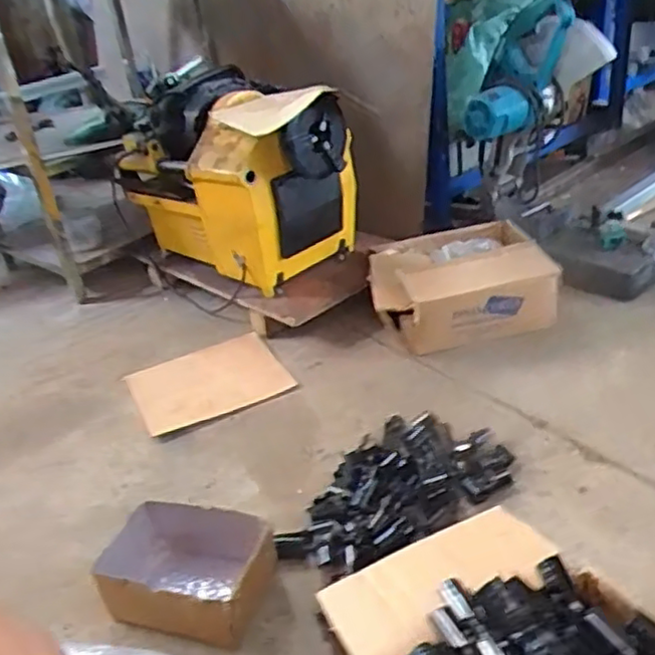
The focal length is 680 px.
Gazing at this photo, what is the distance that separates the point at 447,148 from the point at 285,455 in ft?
3.74

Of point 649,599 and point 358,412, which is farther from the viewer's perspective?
point 358,412

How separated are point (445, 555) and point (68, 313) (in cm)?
142.0

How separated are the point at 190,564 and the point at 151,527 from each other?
8.0 cm

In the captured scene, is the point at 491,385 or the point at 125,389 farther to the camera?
the point at 125,389

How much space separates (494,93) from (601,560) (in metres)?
1.03

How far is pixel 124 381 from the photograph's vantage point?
1470mm

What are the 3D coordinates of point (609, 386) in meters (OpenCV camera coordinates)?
(0.519, 0.108, 1.253)

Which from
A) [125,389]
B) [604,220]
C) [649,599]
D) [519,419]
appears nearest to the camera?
[649,599]

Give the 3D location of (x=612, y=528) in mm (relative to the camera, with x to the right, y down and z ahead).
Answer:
(405, 287, 968)

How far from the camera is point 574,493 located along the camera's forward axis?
1036mm

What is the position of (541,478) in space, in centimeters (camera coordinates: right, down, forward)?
(33.7, 23.7, 106.8)

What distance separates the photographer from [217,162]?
4.718ft

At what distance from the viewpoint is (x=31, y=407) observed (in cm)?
146.6

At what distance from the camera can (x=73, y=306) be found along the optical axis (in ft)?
6.27

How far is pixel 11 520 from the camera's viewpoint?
3.685ft

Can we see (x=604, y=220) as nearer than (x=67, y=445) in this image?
No

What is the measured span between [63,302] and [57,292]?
5.7cm

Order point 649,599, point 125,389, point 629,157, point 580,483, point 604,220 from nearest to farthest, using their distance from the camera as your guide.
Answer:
point 649,599 < point 580,483 < point 125,389 < point 604,220 < point 629,157

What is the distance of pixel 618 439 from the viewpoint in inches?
44.29

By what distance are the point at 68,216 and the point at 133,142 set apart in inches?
17.93

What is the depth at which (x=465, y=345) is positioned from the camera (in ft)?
4.66

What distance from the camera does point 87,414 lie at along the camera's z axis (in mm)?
1394
